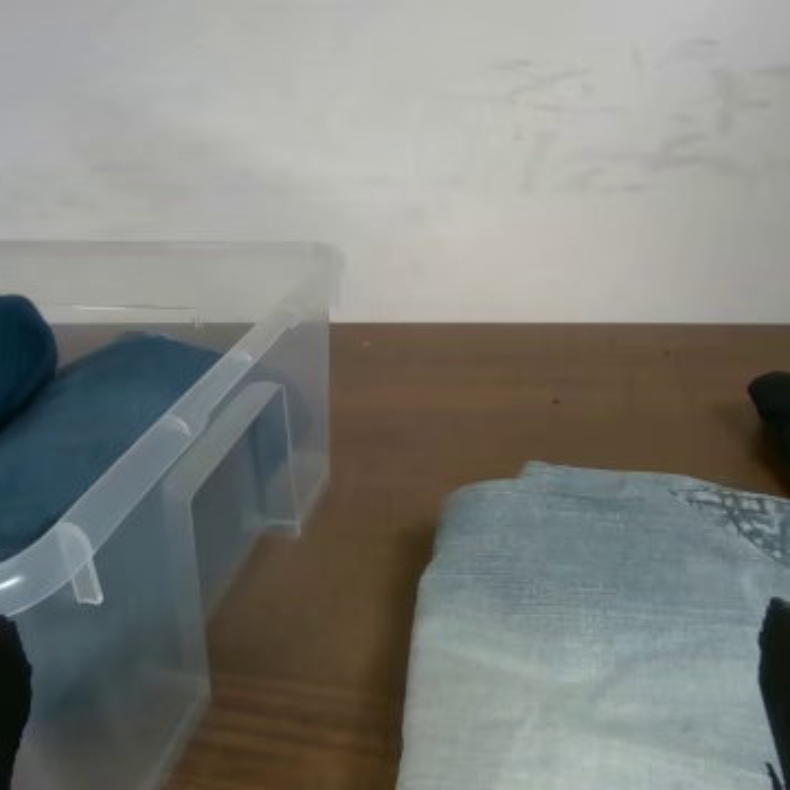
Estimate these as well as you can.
How far are the fingers' ends from the grey jeans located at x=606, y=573 (cm)?
The gap from the gripper tips to the grey jeans is around 20.4 centimetres.
